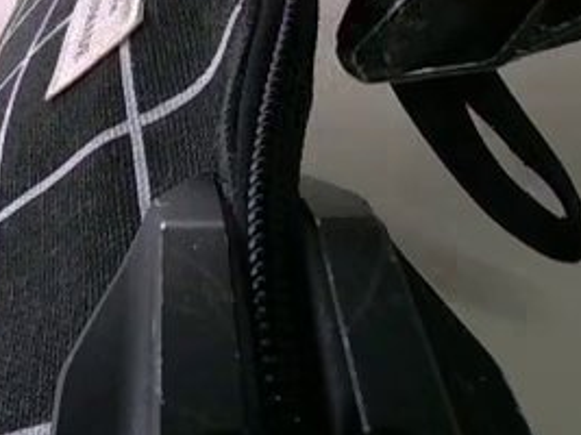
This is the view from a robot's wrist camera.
<question>Quick check: how far is the point at (288, 35) from the grid pouch at pixel (94, 77)?
A) 4.1 cm
B) 1.9 cm
C) 0.9 cm
D) 8.6 cm</question>
<answer>A</answer>
<question>What's the distance to the grid pouch at pixel (94, 77) from the camera position?
A) 6.7 cm
B) 12.9 cm</question>
<answer>B</answer>
<question>Which has more distance from the camera: the point at (81, 57) or the point at (410, 16)?
A) the point at (81, 57)
B) the point at (410, 16)</question>
<answer>A</answer>
